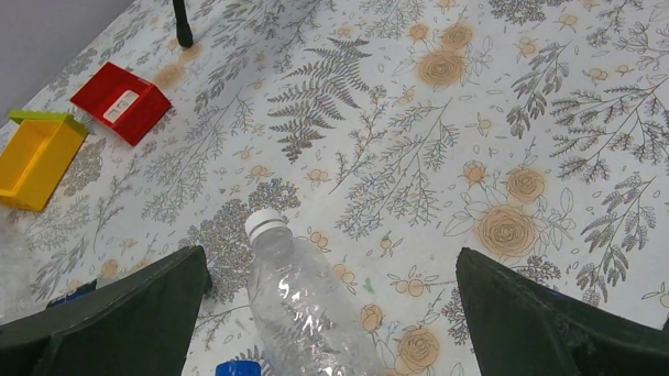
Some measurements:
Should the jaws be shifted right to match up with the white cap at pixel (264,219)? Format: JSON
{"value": false}
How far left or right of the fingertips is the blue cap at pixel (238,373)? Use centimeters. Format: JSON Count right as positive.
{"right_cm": -6.1}
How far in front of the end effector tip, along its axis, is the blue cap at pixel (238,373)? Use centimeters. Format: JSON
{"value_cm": 1.1}
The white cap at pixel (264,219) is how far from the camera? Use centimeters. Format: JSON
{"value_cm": 32.0}
